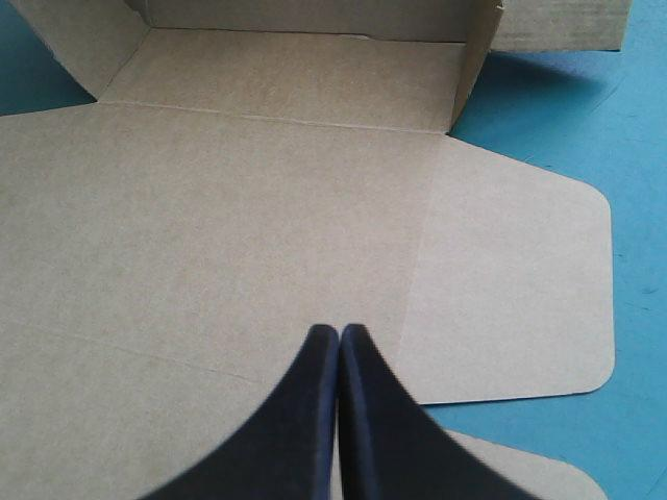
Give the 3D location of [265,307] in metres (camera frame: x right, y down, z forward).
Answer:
(-0.037, 0.045, 0.283)

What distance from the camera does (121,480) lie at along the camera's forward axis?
0.787ft

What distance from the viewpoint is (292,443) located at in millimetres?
72

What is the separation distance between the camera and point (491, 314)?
26.6 cm

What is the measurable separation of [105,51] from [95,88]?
30 mm

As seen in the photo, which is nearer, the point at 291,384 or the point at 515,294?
the point at 291,384

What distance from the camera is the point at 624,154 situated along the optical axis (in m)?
0.31

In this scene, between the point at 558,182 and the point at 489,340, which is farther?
the point at 558,182

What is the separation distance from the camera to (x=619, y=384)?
0.24 metres

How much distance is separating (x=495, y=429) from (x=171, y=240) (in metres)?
0.21

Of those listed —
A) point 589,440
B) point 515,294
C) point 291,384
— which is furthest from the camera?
point 515,294

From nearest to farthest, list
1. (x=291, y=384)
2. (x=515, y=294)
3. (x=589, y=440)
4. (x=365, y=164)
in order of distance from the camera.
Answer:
(x=291, y=384) < (x=589, y=440) < (x=515, y=294) < (x=365, y=164)

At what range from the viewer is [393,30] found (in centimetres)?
39.7

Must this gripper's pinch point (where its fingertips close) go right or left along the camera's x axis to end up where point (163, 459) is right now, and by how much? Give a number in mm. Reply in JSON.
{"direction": "left", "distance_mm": 80}

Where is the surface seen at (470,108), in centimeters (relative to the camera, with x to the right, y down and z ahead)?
(9.4, -8.0, 35.2)

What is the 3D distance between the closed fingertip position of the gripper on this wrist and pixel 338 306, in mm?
157

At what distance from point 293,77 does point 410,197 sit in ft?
0.47

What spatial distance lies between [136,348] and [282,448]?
0.23m

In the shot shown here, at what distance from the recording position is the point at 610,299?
0.864 ft

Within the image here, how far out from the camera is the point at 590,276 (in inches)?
10.69

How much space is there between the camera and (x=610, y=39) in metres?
0.32

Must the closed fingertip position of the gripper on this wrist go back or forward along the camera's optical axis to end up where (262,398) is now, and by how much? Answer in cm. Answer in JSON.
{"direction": "forward", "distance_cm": 13.2}

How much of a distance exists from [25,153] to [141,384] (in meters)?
0.21

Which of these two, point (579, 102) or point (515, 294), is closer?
point (515, 294)

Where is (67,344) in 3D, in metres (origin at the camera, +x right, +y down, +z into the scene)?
(-0.144, 0.065, 0.284)

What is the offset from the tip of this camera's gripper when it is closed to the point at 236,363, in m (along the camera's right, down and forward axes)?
(-0.051, 0.039, 0.145)

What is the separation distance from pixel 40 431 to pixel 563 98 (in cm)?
36.4
